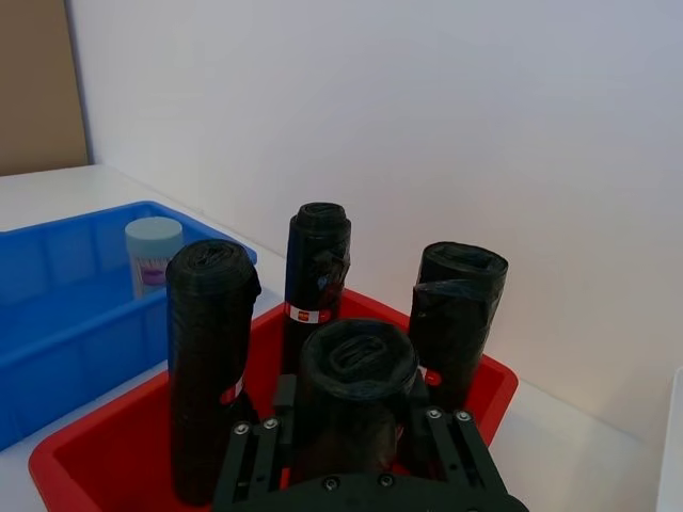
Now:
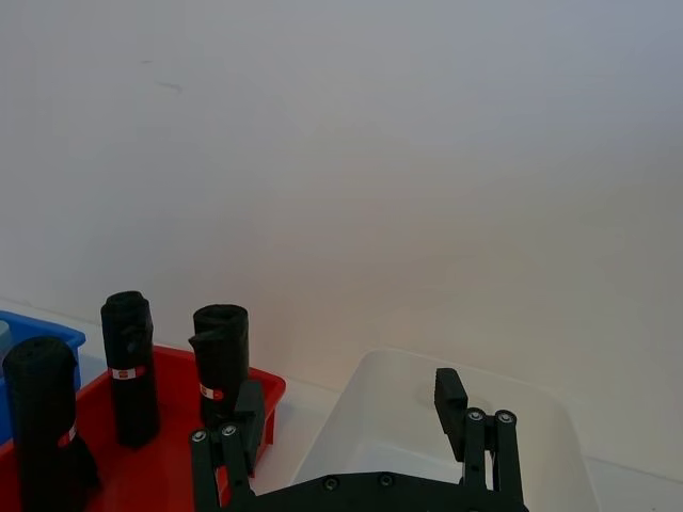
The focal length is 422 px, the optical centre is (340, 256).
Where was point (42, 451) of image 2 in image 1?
[200, 403]
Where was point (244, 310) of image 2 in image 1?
[502, 260]
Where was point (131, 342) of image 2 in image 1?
[323, 275]
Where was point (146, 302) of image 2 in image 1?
[348, 223]
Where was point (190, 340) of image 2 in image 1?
[416, 290]
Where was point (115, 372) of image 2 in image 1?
[294, 311]
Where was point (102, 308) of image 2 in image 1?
[293, 220]
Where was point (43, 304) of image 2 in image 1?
[215, 216]
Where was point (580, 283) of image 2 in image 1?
out of view
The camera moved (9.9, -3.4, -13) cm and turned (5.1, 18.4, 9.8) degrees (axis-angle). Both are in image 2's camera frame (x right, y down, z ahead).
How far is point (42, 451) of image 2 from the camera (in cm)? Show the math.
In image 1: (200, 403)
Lens distortion: small
With the camera's turn undone = (200, 403) rotated by (-5.1, -18.4, -9.8) degrees = (55, 518)
Shift in y = 518 - 451 = 67 px
Pixels from centre = 518 - 256 = 262 px
Depth = (focal length × move down - pixels from centre × move ahead) / shift = (422 × (-3.4) - 262 × (-13)) / 67 = (-1434.8 - (-3406)) / 67 = 1971.2 / 67 = 29.4 cm
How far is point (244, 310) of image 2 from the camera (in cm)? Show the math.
In image 1: (502, 260)
Lens distortion: small
With the camera's turn undone = (502, 260) rotated by (-5.1, -18.4, -9.8) degrees = (361, 282)
Shift in x = 361 - 244 = 117 px
Pixels from centre = 361 - 340 = 21 px
Depth = (focal length × move right - pixels from centre × move ahead) / shift = (422 × 9.9 - 21 × (-13)) / 117 = (4177.8 - (-273)) / 117 = 4450.8 / 117 = 38.0 cm
